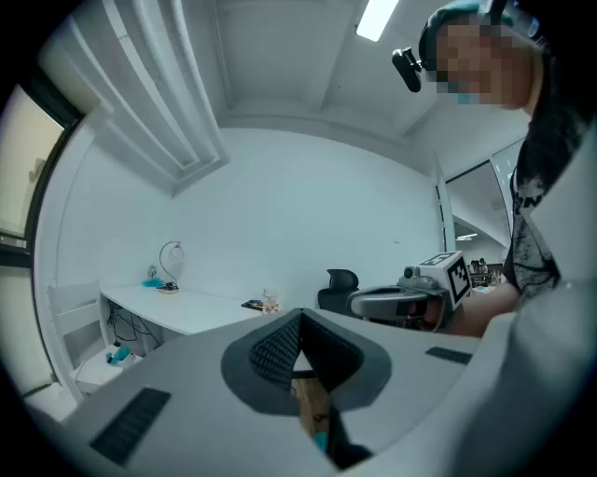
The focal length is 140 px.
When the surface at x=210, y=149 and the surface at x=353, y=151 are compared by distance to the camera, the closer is the surface at x=210, y=149.
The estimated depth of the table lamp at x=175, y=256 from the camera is 87.1 centimetres.
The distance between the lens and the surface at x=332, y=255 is 118.2 centimetres.
